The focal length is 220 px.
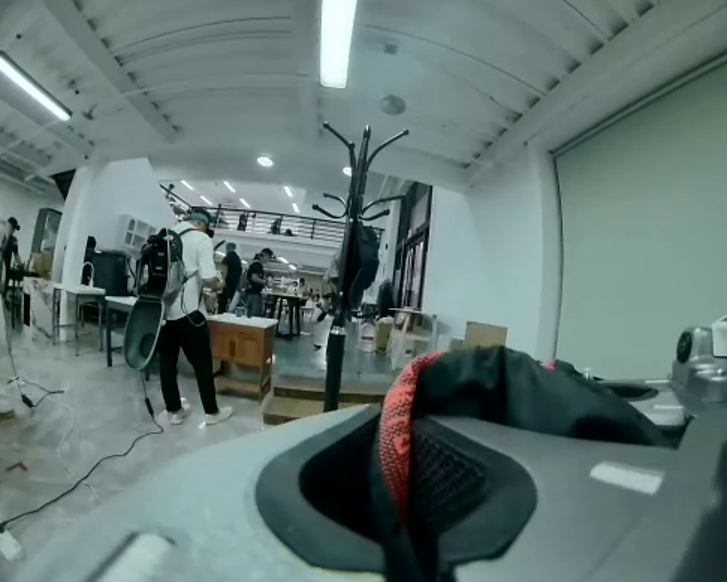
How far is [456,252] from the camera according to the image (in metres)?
2.756

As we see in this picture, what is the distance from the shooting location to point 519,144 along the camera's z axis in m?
1.607

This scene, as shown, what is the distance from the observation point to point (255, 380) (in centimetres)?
215.3

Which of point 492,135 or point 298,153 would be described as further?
point 298,153

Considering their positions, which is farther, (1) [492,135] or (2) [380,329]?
(2) [380,329]

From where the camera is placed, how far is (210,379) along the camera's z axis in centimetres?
150.1

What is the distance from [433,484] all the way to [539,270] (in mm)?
1924

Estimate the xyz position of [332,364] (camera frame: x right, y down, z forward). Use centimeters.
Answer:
(-10.4, 24.3, 72.8)

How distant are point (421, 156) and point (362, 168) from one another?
2.208m

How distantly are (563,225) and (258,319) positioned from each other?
3.013m

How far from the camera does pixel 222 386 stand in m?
2.009

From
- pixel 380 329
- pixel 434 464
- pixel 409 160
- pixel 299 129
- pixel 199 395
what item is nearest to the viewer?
pixel 434 464

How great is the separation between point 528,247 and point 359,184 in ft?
5.269

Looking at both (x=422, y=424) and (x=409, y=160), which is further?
(x=409, y=160)

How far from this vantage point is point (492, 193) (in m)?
2.079

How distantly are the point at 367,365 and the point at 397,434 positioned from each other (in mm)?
2856

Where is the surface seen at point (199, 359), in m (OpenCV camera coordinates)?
(-1.185, 0.486, 1.420)

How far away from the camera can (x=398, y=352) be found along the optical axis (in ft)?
8.798

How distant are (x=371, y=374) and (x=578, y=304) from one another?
6.989ft

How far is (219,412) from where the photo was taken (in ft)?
5.309

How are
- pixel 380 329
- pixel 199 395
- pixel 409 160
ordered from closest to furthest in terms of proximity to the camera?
1. pixel 199 395
2. pixel 409 160
3. pixel 380 329

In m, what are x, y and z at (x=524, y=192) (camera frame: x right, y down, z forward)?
(1.412, -0.896, 1.627)

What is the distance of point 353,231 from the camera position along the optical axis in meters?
0.731
